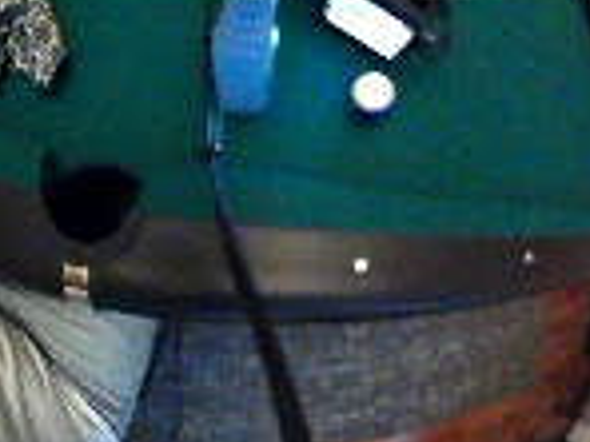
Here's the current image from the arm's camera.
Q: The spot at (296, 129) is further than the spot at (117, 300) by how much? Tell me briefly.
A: The spot at (296, 129) is 6.6 cm farther back.
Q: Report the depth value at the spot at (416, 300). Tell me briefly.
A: About 33.9 cm.
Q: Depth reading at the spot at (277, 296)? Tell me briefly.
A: Around 31.1 cm.
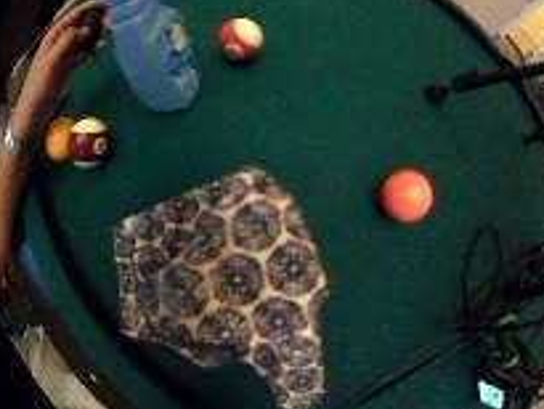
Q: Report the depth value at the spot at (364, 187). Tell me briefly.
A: About 23.3 cm.
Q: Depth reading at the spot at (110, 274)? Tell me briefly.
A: Around 18.8 cm.
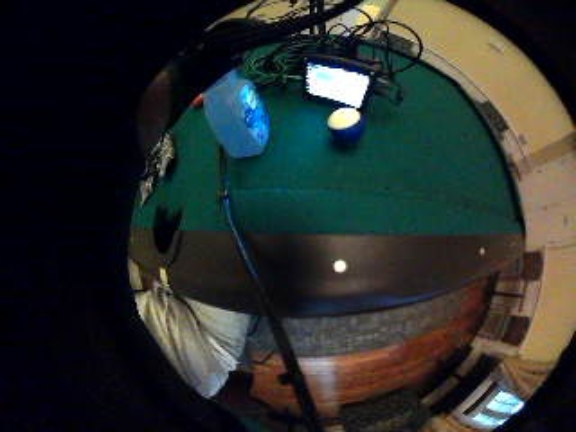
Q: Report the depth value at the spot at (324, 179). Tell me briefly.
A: About 19.5 cm.
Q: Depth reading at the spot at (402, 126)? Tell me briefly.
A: Around 21.4 cm.
